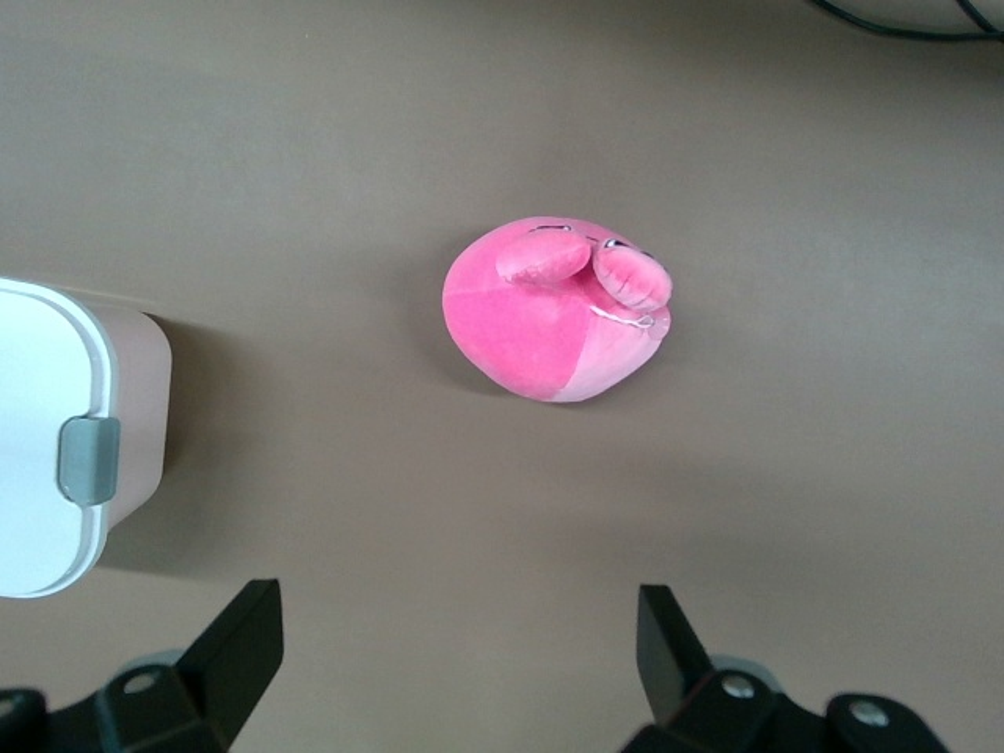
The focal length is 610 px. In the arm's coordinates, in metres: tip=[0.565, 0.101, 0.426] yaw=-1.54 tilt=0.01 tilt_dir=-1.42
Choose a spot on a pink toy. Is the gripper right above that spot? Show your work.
Pink toy: at (556, 301)
Where the gripper would land: (487, 390)
Offset right in the image ≈ 0.052 m
Offset up in the image ≈ 0.082 m
Image right, in the arm's axes = (cos(yaw), sin(yaw)) = (cos(-1.54), sin(-1.54)) = (0.031, -1.000)
Image up, in the arm's axes = (-sin(yaw), cos(yaw)) = (1.000, 0.031)
Move = offset right × image right + offset up × image up = 0.052 × (0.031, -1.000) + 0.082 × (1.000, 0.031) = (0.084, -0.049) m
Target = tip + move = (0.565, 0.101) + (0.084, -0.049) = (0.649, 0.052) m
Length of the move = √(0.084² + (-0.049)²) = 0.097 m
Lined up (within 0.02 m)? 0.097 ≥ 0.02, so no
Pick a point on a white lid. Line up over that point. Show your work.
White lid: at (57, 356)
Where the gripper would land: (487, 390)
Offset right in the image ≈ -0.301 m
Offset up in the image ≈ 0.047 m
Image right, in the arm's axes = (cos(yaw), sin(yaw)) = (cos(-1.54), sin(-1.54)) = (0.031, -1.000)
Image up, in the arm's axes = (-sin(yaw), cos(yaw)) = (1.000, 0.031)
Move = offset right × image right + offset up × image up = -0.301 × (0.031, -1.000) + 0.047 × (1.000, 0.031) = (0.038, 0.302) m
Target = tip + move = (0.565, 0.101) + (0.038, 0.302) = (0.603, 0.403) m
Length of the move = √(0.038² + 0.302²) = 0.304 m
Lined up already (within 0.02 m)? 0.304 ≥ 0.02, so no
